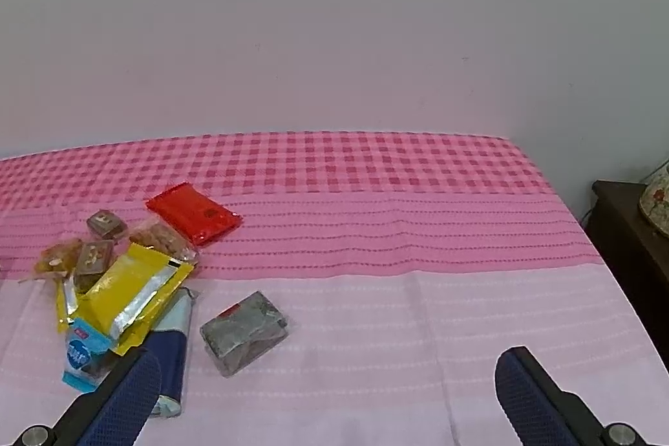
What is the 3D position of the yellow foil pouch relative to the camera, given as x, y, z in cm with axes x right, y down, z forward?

-15.6, 5.0, 29.4

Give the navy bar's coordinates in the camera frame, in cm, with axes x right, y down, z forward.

-11.9, 9.4, 27.6

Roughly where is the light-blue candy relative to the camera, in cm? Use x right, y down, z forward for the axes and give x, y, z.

-19.1, 9.3, 25.4

